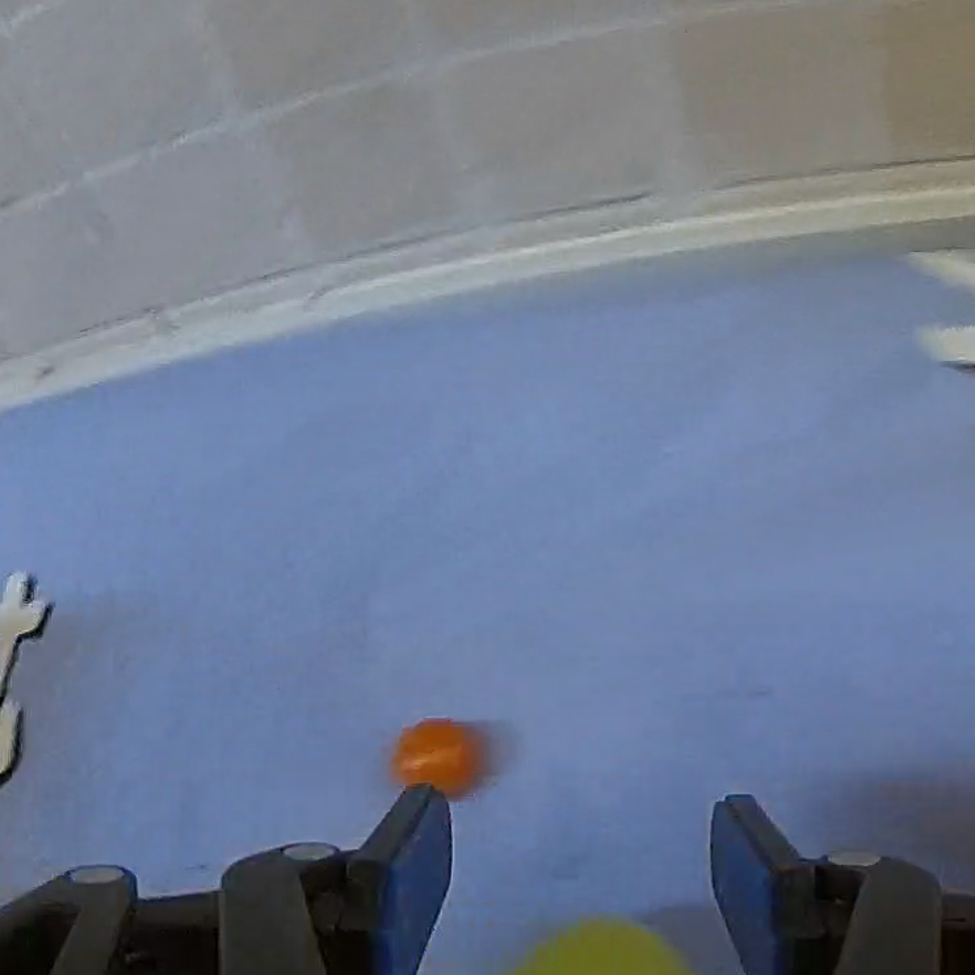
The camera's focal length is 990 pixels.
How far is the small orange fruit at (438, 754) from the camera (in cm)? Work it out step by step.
Actual span ≈ 2.5 cm
Endpoints: (395, 745), (485, 765)
Span in the image = √((485 - 395)² + (765 - 745)²) = 92 px
Depth = focal length · actual span / span in the image = 990 · 2.5 / 92 = 26.9 cm
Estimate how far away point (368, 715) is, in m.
0.284
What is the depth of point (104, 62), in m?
0.286
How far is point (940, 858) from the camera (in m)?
0.227
